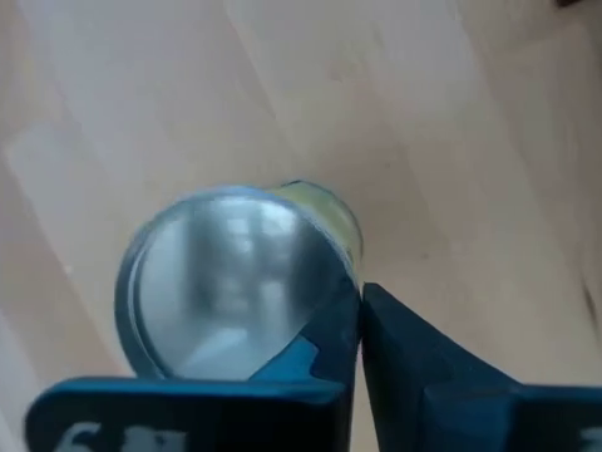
Which is the more faraway one, point (504, 57) or point (497, 377)?
=> point (504, 57)
how about point (561, 381), is it farther than 300 mm from the camera
Reply YES or NO.
=> NO
Tell me how far into the scene point (408, 107) sits, measured from the camera. Report lengths in mm. Roughly is fine.
=> Around 172 mm.
Say which is nearer to the lens: point (274, 84) or point (19, 411).
=> Going with point (274, 84).
So is point (353, 148) further from the camera than 420 mm, would you say? Reply YES or NO.
=> NO
